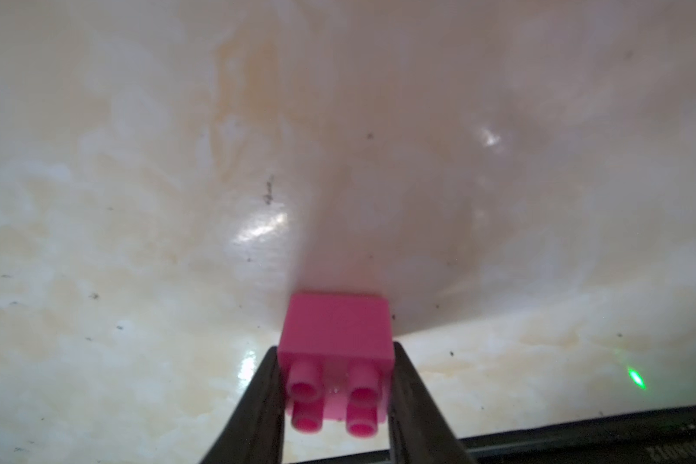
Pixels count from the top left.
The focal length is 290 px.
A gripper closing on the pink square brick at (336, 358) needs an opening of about 31 mm.
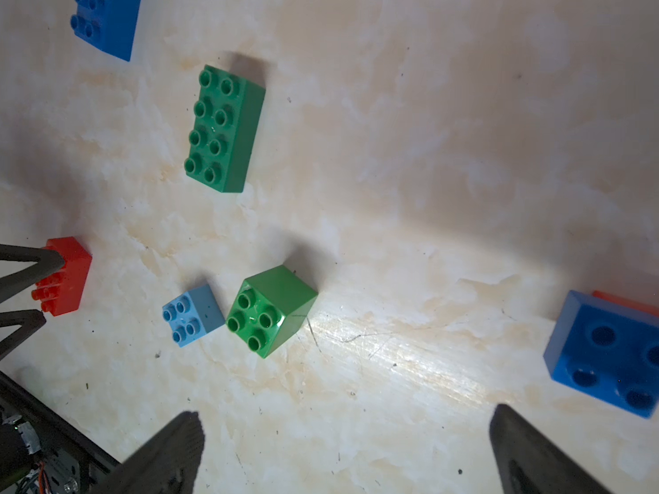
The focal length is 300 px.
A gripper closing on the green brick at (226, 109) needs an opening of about 37 mm.
